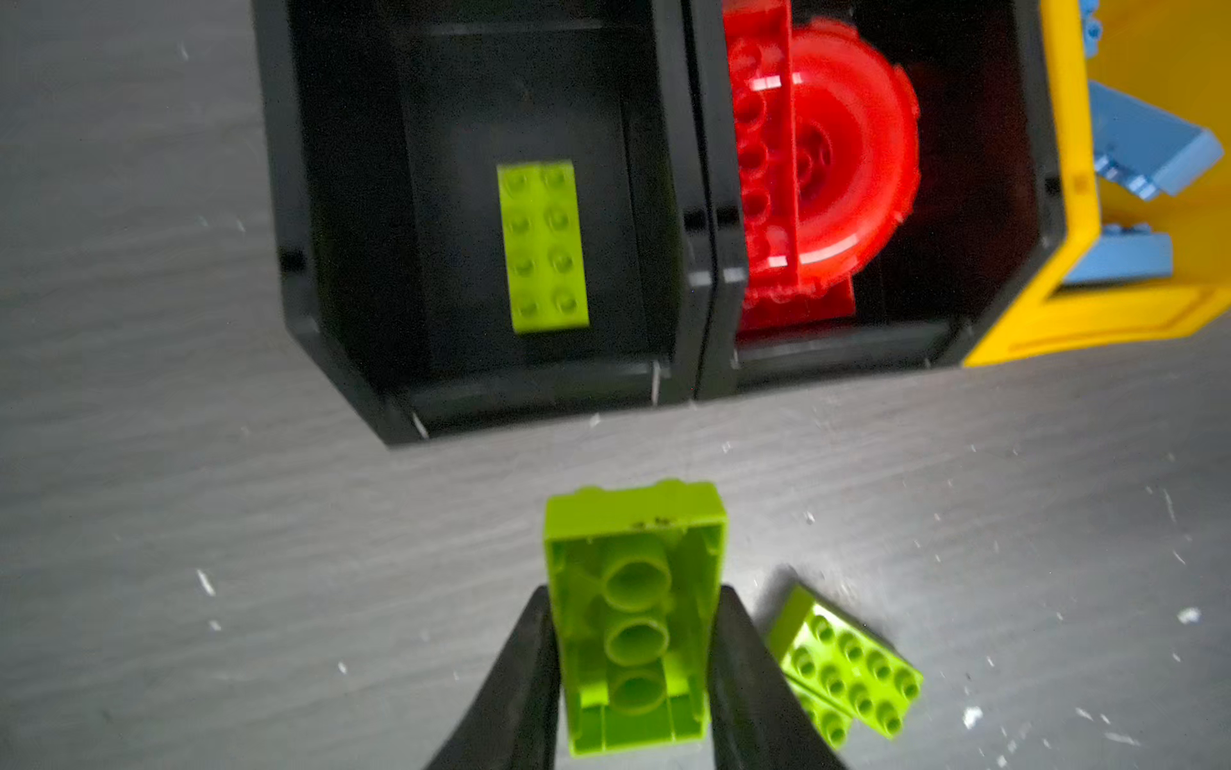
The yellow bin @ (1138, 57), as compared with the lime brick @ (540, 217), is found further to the right in the image.
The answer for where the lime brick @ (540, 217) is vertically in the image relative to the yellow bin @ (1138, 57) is down.
